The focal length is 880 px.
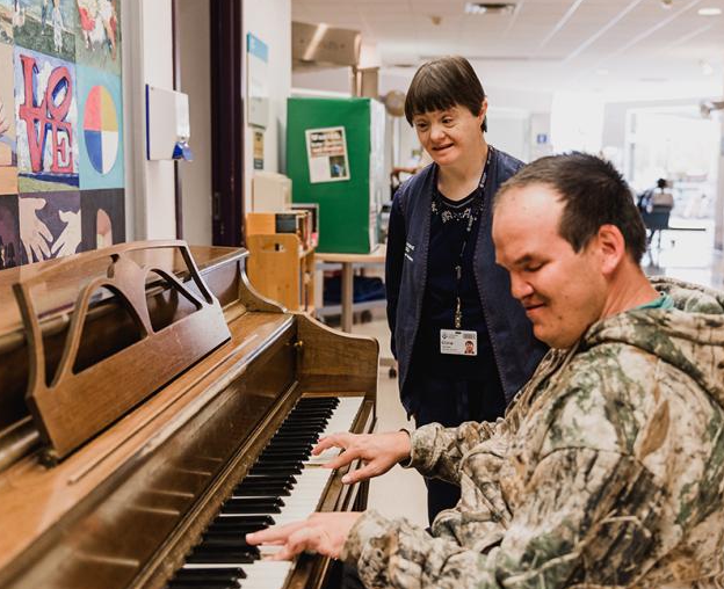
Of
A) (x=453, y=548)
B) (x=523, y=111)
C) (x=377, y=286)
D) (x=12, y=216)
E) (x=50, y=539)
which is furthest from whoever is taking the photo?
(x=523, y=111)

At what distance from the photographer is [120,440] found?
1329 mm

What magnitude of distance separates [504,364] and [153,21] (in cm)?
181

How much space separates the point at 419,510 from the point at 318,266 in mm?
3182

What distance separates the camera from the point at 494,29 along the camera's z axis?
10.5m

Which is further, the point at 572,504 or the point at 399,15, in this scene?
the point at 399,15

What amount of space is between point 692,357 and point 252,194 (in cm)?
393

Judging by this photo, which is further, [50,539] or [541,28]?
[541,28]

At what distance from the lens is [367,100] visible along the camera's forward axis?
5.55 metres

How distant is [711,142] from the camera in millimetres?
23830

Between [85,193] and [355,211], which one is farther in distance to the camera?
[355,211]

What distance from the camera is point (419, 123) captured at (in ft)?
7.88

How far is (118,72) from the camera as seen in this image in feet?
9.52

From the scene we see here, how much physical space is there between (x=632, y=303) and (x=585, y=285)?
0.29 feet

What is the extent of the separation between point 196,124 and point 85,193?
1.99m

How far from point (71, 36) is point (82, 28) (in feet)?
0.30

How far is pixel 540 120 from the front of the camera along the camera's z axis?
21.0 meters

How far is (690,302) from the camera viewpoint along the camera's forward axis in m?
1.36

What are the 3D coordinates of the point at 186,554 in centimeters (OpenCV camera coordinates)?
(-29, 42, 143)

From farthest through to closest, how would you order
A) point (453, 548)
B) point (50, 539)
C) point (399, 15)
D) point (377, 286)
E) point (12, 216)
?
point (399, 15) → point (377, 286) → point (12, 216) → point (453, 548) → point (50, 539)

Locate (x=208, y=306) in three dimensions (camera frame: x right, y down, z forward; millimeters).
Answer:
(-349, 28, 1990)

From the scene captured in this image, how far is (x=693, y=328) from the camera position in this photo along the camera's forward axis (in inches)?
47.5

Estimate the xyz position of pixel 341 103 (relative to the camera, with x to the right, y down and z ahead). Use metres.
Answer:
(-0.13, -1.21, 5.56)
